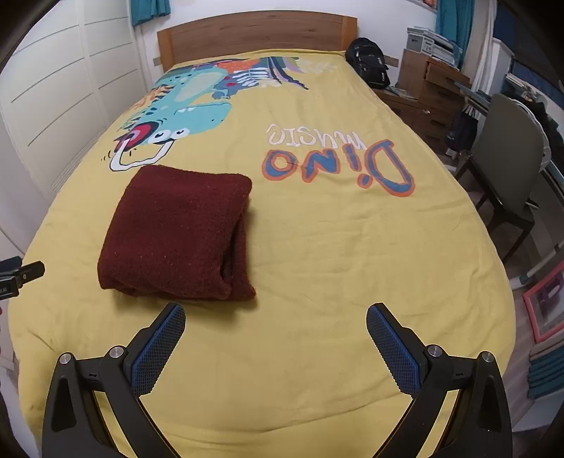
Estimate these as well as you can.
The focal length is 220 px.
The surface at column 419, row 319 or the surface at column 256, row 181, which one's closer?

The nearer to the camera, of the surface at column 256, row 181 and the surface at column 419, row 319, is the surface at column 419, row 319.

i need the depth for the surface at column 384, row 116

Along the camera's viewing axis, the surface at column 384, row 116 is 68.9 centimeters out.

How far is the surface at column 147, row 96 from me, looking through this camera?

The distance between the lens and the surface at column 147, row 96 is 94.0 centimeters.

Give the depth of the surface at column 330, row 321 relative to the camera.

From the lens, the surface at column 330, row 321 is about 27.5 centimeters away.

What's the z-distance of the surface at column 237, row 347 from the camera?

The depth of the surface at column 237, row 347 is 25.7 centimeters.

